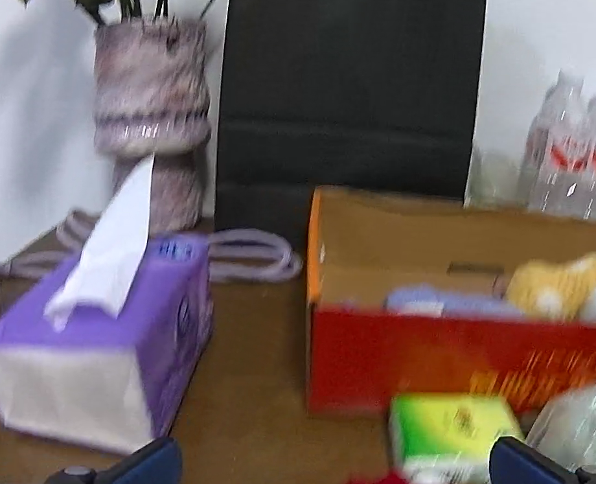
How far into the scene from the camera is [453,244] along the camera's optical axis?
1.489ft

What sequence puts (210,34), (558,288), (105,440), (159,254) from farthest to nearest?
(210,34) → (558,288) → (159,254) → (105,440)

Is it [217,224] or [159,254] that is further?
[217,224]

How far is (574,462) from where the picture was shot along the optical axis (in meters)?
0.18

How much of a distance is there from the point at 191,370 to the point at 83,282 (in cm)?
9.7

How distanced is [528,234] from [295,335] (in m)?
0.27

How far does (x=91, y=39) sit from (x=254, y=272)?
414 mm

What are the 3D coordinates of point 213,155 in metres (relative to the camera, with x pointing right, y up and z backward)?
(-0.100, 0.105, -0.566)

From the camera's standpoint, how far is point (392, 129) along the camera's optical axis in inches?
18.37

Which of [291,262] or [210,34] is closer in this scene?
[291,262]

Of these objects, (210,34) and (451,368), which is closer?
(451,368)

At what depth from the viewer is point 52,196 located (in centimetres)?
64.1

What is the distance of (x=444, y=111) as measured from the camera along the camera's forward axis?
45.3 cm

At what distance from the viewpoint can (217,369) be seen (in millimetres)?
302

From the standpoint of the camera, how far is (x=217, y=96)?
542mm

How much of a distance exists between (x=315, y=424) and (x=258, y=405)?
0.120ft

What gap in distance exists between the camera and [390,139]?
1.541ft

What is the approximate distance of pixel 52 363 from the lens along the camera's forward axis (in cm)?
20.7

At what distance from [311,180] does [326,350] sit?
27.4 centimetres

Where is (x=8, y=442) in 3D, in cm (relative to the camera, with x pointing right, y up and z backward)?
(-16.9, -10.6, -22.4)

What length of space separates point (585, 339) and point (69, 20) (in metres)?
0.68

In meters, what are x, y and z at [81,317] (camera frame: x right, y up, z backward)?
(-0.105, -0.033, -0.216)

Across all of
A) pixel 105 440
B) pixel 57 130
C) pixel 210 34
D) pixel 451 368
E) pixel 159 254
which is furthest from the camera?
pixel 57 130
